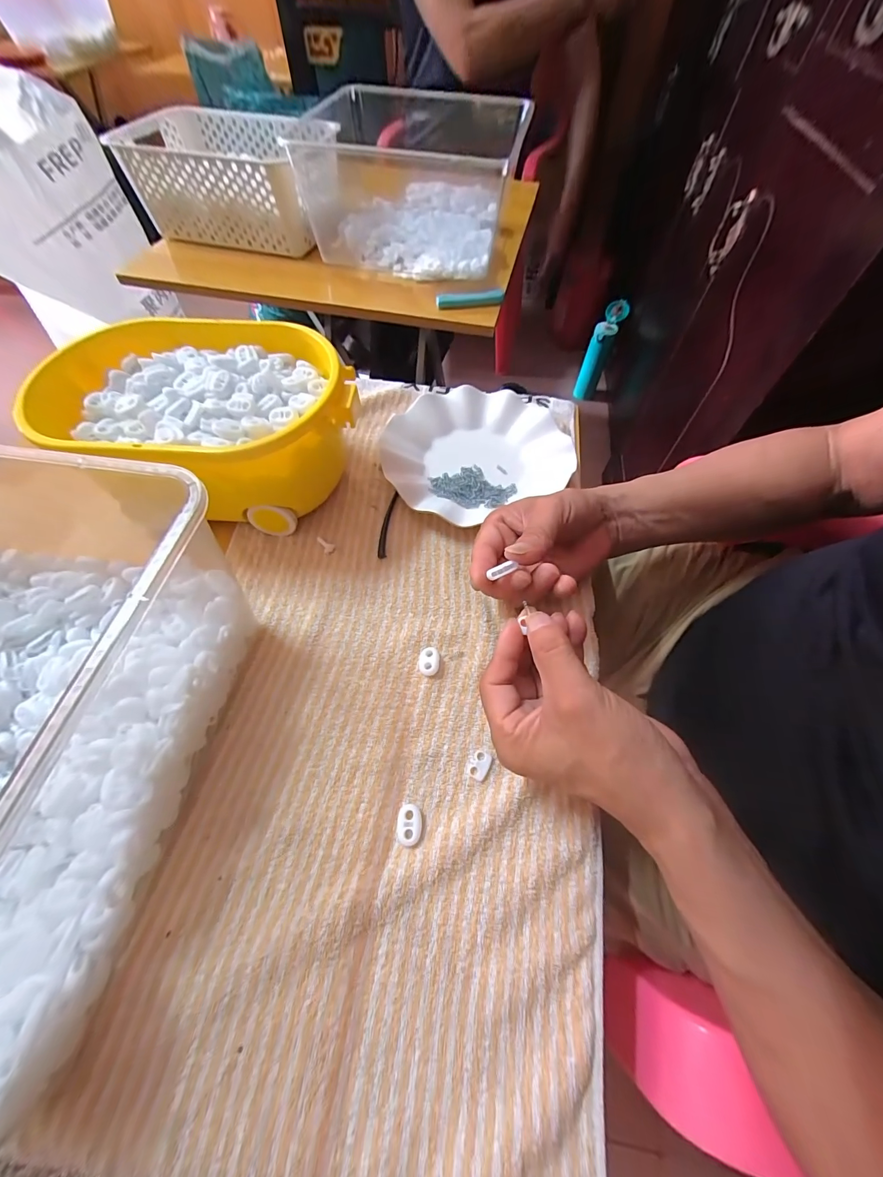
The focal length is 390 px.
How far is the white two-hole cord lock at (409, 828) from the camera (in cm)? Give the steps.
Opposite edges: (410, 803), (408, 848)
True size ≈ 2.8 cm
Apparent size = √((410 - 408)² + (848 - 803)²) = 45 px
Depth = focal length × true size / apparent size = 390 × 2.8 / 45 = 24.3 cm
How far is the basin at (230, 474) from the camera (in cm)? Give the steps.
Opposite edges: (19, 387), (346, 465)
True size ≈ 29.9 cm
Apparent size = √((346 - 19)² + (465 - 387)²) = 336 px
Depth = focal length × true size / apparent size = 390 × 29.9 / 336 = 34.7 cm
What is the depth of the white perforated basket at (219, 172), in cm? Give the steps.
Opposite edges: (104, 138), (313, 247)
True size ≈ 38.8 cm
Apparent size = √((313 - 104)² + (247 - 138)²) = 236 px
Depth = focal length × true size / apparent size = 390 × 38.8 / 236 = 64.1 cm
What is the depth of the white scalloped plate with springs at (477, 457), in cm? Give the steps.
Opposite edges: (379, 455), (576, 455)
True size ≈ 20.1 cm
Apparent size = 576 - 379 = 197 px
Depth = focal length × true size / apparent size = 390 × 20.1 / 197 = 39.8 cm
